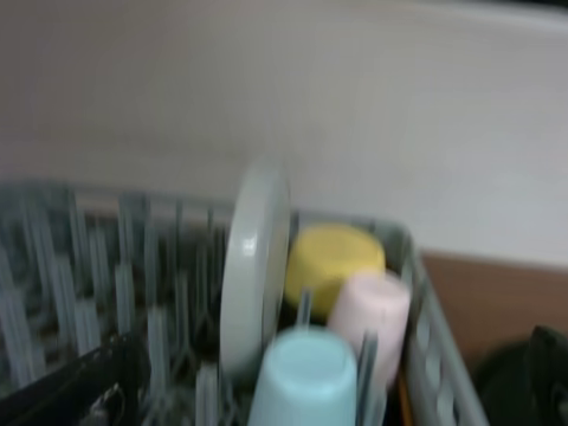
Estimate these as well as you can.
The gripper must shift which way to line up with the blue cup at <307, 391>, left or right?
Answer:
left
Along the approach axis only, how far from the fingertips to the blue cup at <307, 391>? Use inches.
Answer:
3.0
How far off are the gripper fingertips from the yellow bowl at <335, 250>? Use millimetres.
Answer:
297
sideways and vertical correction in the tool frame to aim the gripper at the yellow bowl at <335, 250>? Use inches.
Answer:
left 0.2 / down 5.3
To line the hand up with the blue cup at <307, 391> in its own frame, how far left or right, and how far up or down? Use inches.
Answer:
left 0.7 / down 4.3
